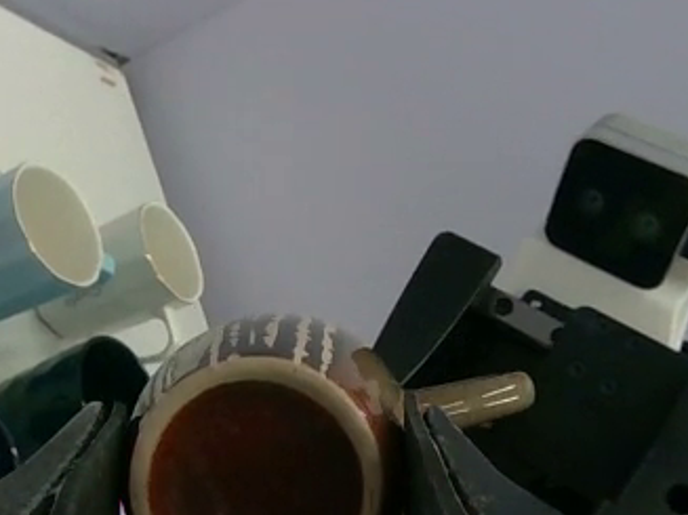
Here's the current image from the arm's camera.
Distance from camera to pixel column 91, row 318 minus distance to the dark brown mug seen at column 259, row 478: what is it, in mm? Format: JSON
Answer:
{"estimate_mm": 479}
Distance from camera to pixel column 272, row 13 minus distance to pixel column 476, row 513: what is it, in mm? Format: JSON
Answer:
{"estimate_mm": 878}
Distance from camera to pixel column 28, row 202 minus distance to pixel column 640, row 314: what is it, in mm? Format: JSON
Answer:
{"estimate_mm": 242}
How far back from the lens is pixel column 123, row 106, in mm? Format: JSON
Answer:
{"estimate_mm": 917}
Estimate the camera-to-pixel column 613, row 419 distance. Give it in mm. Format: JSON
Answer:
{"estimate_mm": 236}
